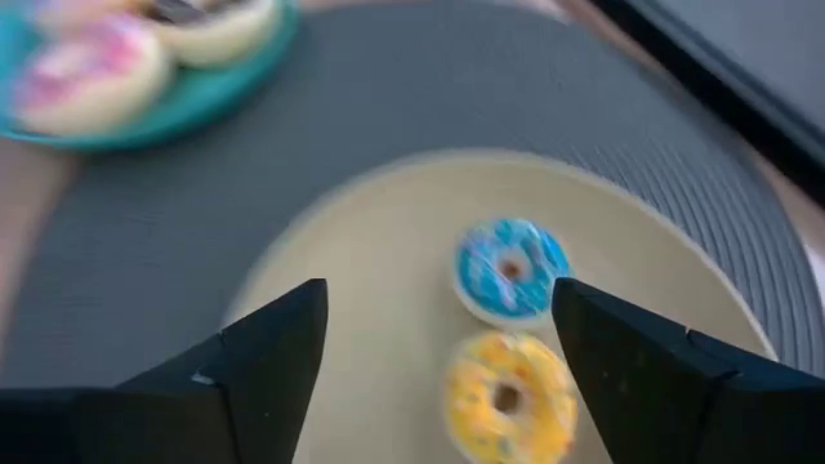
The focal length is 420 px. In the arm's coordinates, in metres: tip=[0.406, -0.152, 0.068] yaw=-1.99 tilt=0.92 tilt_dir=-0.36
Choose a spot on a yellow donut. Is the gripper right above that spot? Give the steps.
Yellow donut: at (508, 395)
Where the gripper would land: (450, 360)
Gap right in the picture ≈ 0.022 m
Gap up in the picture ≈ -0.012 m
Picture right, in the arm's axes = (cos(yaw), sin(yaw)) = (cos(-1.99), sin(-1.99)) = (-0.407, -0.913)
Picture up, in the arm's axes = (-sin(yaw), cos(yaw)) = (0.913, -0.407)
Move = gap right × picture right + gap up × picture up = 0.022 × (-0.407, -0.913) + (-0.012) × (0.913, -0.407) = (-0.020, -0.015) m
New position = tip + move = (0.406, -0.152) + (-0.020, -0.015) = (0.386, -0.167) m
Distance to move = √((-0.020)² + (-0.015)²) = 0.025 m
Lined up (within 0.02 m)? 0.025 ≥ 0.02, so no
